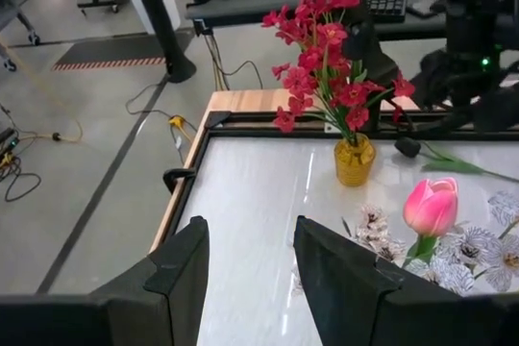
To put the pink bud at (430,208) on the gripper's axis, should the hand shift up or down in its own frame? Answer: down
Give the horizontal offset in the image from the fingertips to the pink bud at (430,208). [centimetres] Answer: 13.7 centimetres right
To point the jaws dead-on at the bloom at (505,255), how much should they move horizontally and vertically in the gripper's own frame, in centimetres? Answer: 17.4 centimetres right; 6.3 centimetres down
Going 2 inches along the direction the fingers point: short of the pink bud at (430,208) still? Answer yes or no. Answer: yes
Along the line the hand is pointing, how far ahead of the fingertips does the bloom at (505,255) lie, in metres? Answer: 0.077 metres
